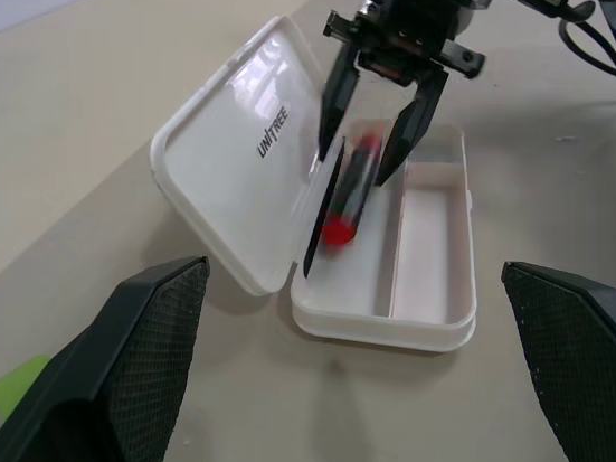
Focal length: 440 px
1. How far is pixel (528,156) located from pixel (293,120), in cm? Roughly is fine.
17 cm
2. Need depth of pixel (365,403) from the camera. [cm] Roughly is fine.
18 cm
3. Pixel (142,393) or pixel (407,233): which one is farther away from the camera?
pixel (407,233)
